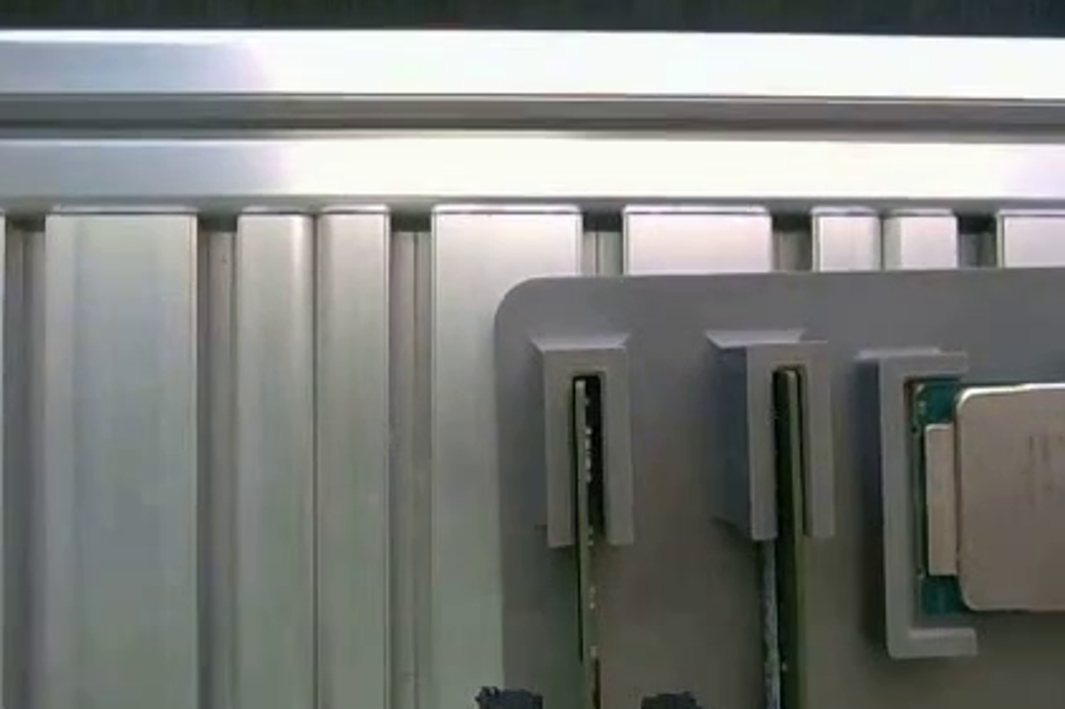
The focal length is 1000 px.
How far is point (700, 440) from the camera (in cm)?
19.9
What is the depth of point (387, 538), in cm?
20.4
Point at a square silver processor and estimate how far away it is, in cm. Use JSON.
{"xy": [1053, 457], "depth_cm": 18.8}
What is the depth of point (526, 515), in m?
0.199
